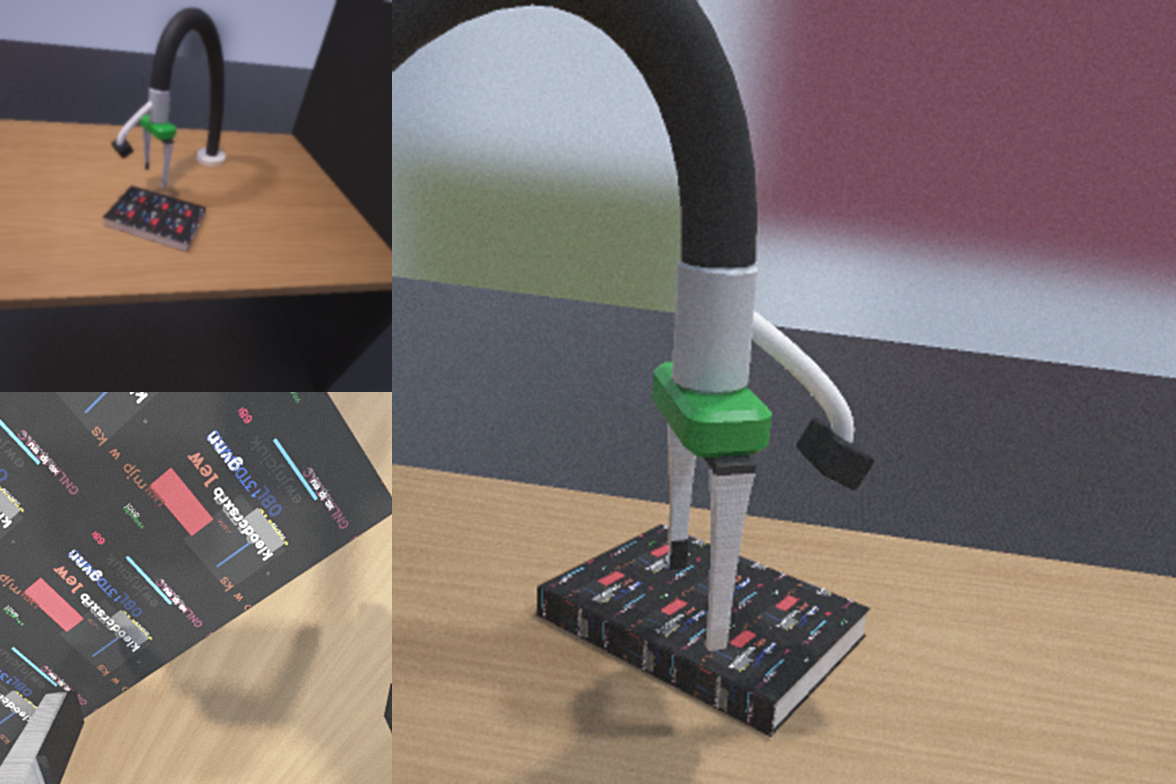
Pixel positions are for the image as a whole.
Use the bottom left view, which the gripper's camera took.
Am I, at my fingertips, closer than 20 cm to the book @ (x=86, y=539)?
Yes.
